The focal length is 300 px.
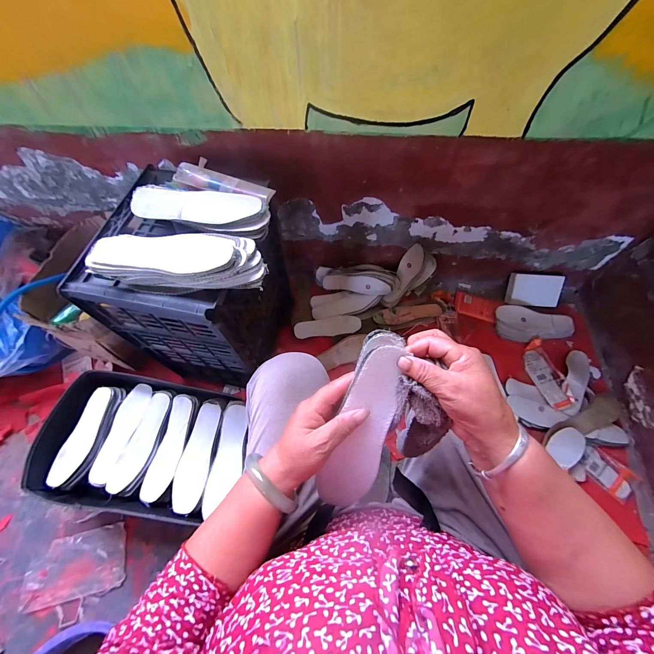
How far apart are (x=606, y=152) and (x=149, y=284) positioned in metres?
0.962

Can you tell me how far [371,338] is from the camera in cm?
31.1

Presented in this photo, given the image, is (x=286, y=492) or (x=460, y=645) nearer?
(x=460, y=645)

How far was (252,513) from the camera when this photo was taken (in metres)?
0.287

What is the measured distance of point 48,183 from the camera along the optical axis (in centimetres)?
81.2

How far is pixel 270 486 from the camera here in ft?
0.974

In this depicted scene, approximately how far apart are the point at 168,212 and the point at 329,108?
1.256 ft

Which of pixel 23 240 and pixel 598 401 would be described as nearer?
pixel 598 401

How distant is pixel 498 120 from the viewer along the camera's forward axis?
603 mm

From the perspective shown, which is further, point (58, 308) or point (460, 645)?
point (58, 308)

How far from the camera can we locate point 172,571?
0.916ft

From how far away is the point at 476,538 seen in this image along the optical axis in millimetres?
363

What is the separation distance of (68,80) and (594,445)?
1478 millimetres

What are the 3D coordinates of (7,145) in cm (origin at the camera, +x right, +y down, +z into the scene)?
(-78.0, -44.3, 72.2)

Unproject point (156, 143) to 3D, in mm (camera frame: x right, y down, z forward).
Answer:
(-397, -427, 689)

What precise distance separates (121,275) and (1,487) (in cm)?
81.2

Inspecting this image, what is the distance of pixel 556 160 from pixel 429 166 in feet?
0.904

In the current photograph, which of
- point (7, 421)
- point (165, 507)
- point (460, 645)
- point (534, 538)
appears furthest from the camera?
point (7, 421)

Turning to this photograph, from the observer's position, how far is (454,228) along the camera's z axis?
851 millimetres

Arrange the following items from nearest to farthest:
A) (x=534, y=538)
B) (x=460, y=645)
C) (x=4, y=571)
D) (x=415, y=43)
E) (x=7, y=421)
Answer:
(x=460, y=645)
(x=534, y=538)
(x=415, y=43)
(x=4, y=571)
(x=7, y=421)

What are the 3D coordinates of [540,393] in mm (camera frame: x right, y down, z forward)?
(621, 195, 861)

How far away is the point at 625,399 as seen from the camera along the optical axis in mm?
835

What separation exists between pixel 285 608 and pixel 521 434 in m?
0.239
